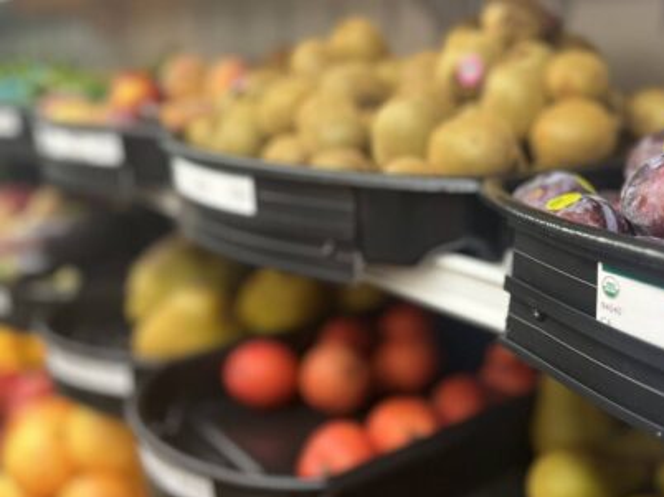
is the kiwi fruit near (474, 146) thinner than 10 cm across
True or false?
True
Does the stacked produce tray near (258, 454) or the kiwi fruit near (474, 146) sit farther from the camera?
Comparing the kiwi fruit near (474, 146) and the stacked produce tray near (258, 454), the more distant object is the stacked produce tray.
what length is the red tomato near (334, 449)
At its longest, the red tomato near (334, 449) measures roughly 5.7 cm.
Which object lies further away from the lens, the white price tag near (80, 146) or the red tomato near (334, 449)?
Of the white price tag near (80, 146) and the red tomato near (334, 449), the camera is farther from the white price tag.
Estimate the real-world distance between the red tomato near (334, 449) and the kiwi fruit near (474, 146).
As the crow flies, the red tomato near (334, 449) to the kiwi fruit near (474, 146) is 25.7 cm.
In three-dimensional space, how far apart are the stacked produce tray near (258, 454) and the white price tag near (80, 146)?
The estimated distance from the white price tag near (80, 146) to the stacked produce tray near (258, 454) is 43.3 cm.
